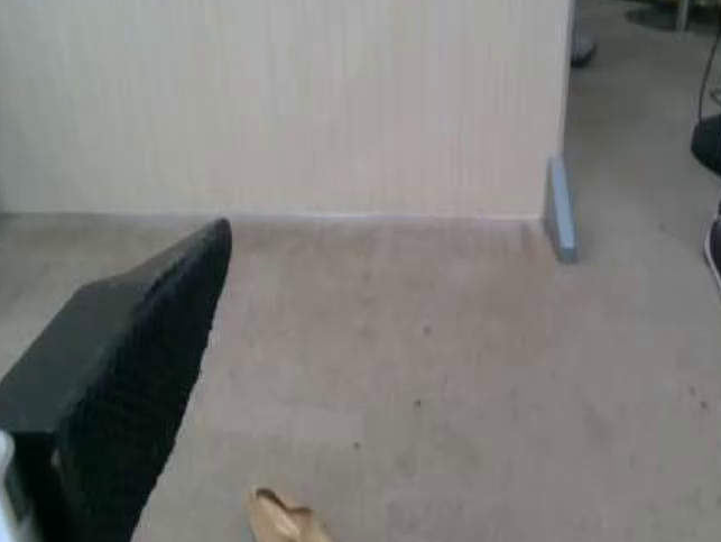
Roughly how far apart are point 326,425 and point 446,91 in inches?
22.66

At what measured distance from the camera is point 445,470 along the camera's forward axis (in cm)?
71.0

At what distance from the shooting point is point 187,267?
0.10 metres

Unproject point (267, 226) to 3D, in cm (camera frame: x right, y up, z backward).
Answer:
(-19.5, 7.3, -119.8)

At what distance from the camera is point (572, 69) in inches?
78.03

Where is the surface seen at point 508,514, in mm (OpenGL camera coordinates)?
(177, -218, -654)

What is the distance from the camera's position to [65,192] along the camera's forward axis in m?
1.29

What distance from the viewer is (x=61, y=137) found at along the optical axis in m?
1.24

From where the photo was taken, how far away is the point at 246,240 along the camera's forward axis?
3.824ft

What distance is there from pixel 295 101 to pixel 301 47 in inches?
3.37

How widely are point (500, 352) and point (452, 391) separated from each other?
0.11 metres

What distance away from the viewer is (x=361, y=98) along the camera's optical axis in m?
1.12

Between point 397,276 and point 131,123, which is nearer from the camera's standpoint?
point 397,276

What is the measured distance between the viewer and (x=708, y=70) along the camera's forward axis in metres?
1.95

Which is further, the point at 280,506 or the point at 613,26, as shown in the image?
the point at 613,26

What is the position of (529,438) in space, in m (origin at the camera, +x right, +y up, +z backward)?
(0.229, -0.170, -0.735)

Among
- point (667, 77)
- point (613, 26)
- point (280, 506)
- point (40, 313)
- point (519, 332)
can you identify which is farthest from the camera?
point (613, 26)

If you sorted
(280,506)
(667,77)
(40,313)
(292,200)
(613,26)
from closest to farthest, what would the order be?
(280,506) < (40,313) < (292,200) < (667,77) < (613,26)

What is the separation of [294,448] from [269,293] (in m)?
0.31

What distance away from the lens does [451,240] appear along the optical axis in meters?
1.12

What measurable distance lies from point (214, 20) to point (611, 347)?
858mm

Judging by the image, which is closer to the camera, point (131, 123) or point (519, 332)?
point (519, 332)
